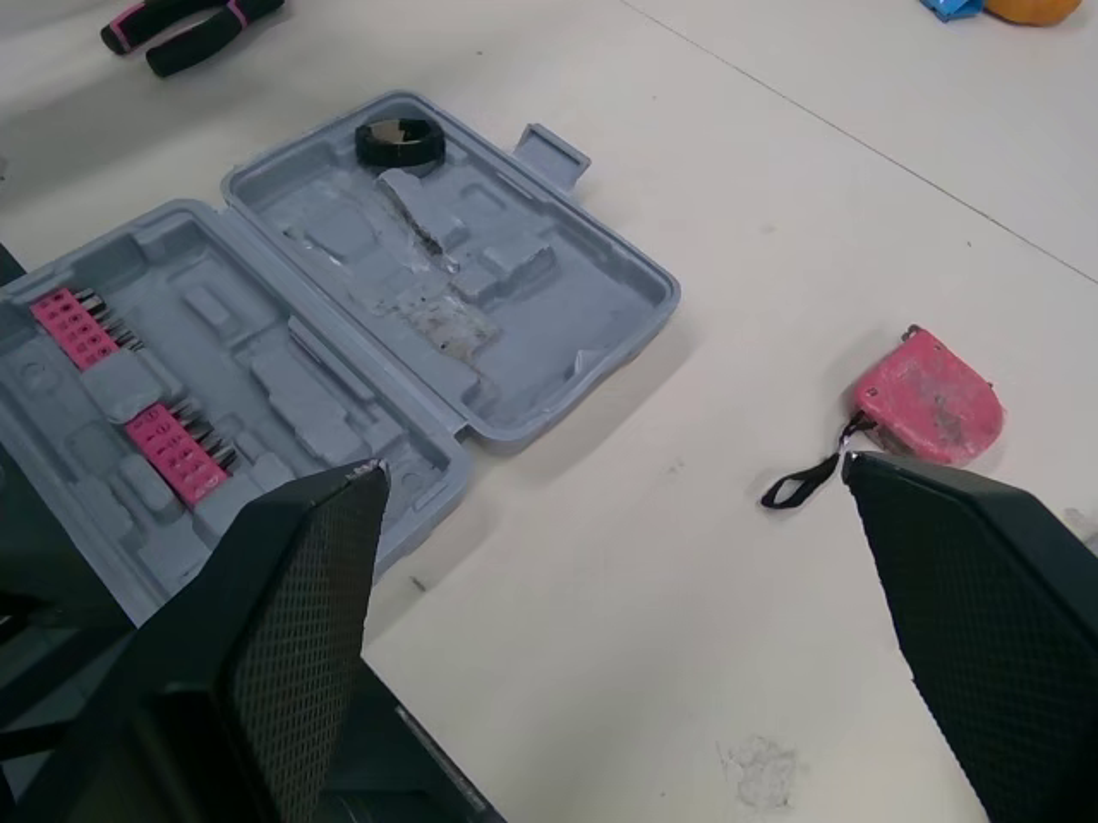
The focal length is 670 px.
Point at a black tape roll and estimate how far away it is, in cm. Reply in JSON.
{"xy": [390, 144], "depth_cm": 33.9}
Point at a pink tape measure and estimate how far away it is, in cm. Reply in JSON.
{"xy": [920, 402], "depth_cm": 29.1}
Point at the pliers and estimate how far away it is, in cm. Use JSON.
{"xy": [203, 43], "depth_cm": 39.8}
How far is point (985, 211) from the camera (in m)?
0.382
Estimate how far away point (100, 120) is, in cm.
37.9
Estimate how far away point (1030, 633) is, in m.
0.064
